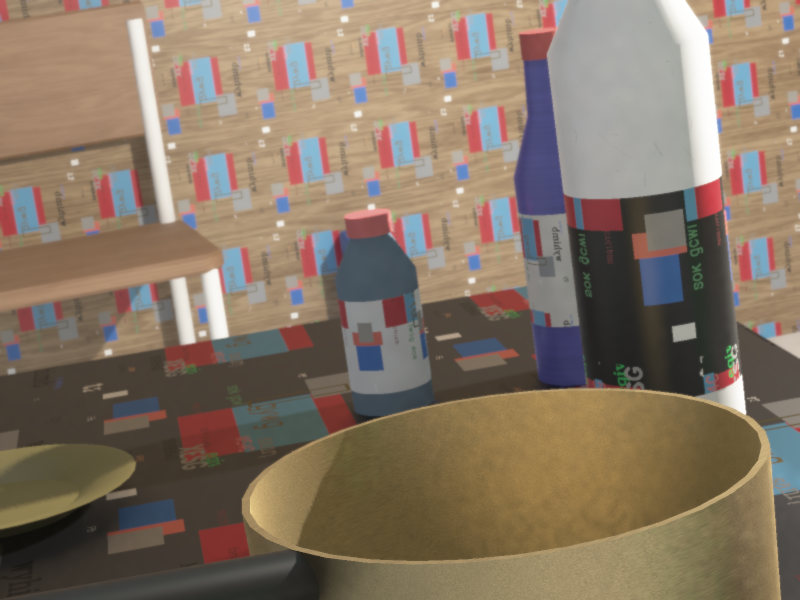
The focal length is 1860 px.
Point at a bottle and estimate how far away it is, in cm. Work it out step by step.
Location: (382, 319)
Opposite edges: (341, 317), (421, 306)
Size in pixels = sqrt((421 - 341)^2 + (317 - 306)^2) = 81 px
Actual size ≈ 5.3 cm
Distance = focal length * actual size / size in pixels = 1860 * 5.3 / 81 = 121.7 cm
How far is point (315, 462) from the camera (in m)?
0.768
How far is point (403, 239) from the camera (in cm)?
349.3
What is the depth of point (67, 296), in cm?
287.6
